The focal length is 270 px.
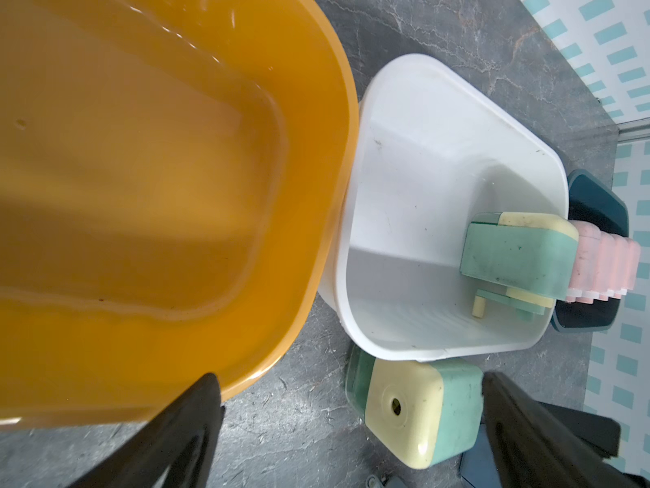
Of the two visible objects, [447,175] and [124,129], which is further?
[447,175]

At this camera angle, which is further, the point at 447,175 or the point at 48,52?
the point at 447,175

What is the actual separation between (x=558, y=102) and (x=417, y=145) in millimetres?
306

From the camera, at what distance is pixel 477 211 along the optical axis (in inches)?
10.85

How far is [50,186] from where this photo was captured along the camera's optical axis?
13.0 cm

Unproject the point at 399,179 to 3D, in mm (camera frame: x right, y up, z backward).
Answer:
(64, 51, -223)

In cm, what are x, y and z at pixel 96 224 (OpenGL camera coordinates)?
(-10.6, 0.9, -13.8)

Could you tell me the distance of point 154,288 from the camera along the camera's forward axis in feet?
0.494

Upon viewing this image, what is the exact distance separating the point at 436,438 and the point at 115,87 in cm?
23.9

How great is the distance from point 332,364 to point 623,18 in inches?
21.39

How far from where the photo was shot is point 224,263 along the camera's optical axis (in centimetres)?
16.5

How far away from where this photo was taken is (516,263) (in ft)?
0.715

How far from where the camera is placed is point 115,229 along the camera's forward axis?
0.141 meters

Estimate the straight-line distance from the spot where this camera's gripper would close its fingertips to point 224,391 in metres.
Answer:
0.050

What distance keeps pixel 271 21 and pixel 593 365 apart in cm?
81.1

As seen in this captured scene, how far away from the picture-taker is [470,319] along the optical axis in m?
0.256

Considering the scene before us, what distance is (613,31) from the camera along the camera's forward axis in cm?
33.6

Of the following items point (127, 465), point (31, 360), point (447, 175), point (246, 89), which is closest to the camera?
point (127, 465)

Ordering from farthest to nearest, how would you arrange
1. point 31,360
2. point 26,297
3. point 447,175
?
1. point 447,175
2. point 26,297
3. point 31,360

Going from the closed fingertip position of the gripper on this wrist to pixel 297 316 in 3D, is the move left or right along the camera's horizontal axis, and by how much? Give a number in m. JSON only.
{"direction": "left", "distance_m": 0.020}

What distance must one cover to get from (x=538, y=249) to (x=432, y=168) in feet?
0.348

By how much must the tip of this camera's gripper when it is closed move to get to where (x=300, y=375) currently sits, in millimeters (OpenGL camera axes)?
(-25, -40, -103)

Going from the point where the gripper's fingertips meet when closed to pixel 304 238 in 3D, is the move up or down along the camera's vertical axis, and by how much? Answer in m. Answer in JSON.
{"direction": "up", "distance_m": 0.051}

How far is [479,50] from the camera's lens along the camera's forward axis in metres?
0.265

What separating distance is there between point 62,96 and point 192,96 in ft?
0.168

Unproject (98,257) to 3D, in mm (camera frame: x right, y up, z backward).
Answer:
(-106, -6, -139)
